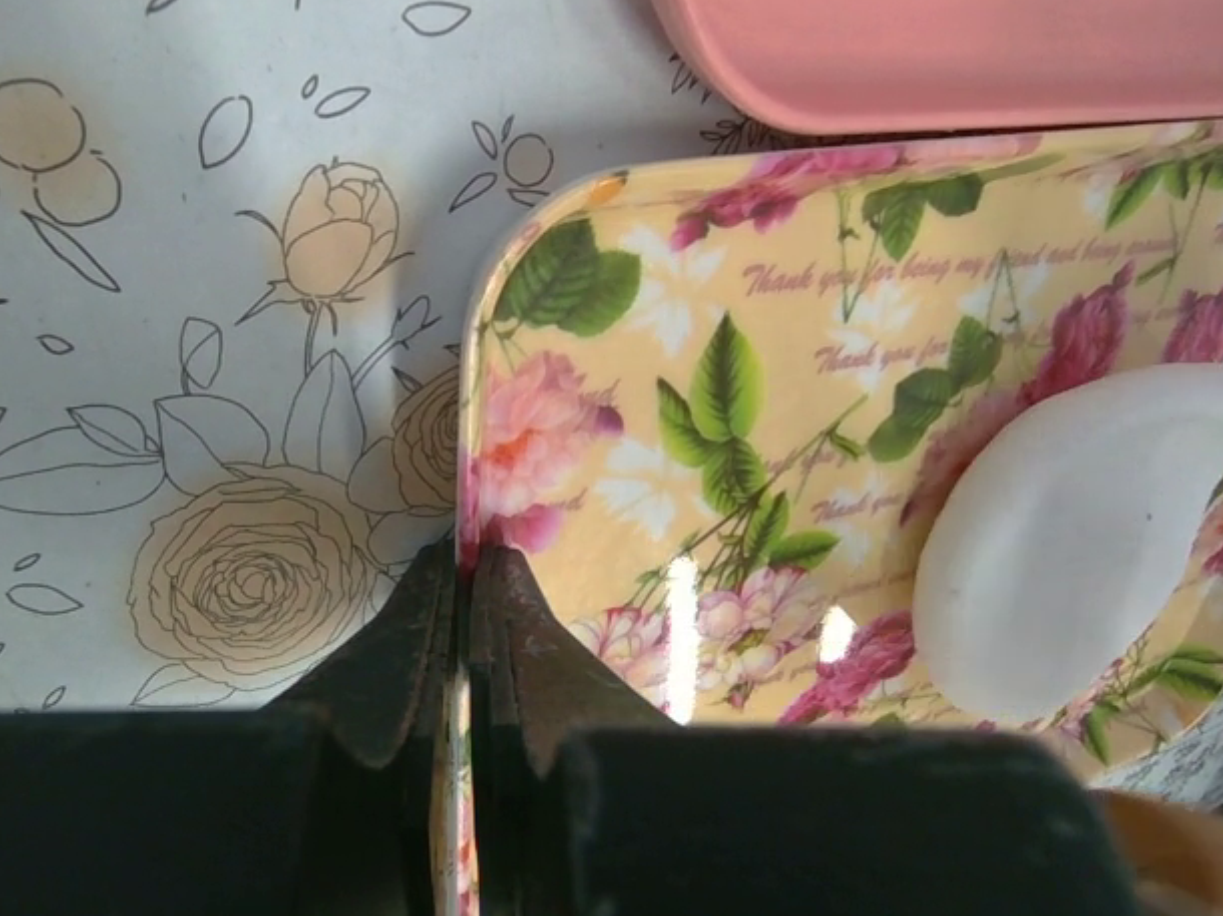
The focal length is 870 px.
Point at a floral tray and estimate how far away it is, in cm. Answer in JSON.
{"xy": [770, 327], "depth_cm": 15.4}
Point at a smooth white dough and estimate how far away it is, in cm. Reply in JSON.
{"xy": [1065, 528], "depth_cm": 19.3}
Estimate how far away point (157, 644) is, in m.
0.14
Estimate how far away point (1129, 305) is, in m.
0.19
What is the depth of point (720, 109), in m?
0.13
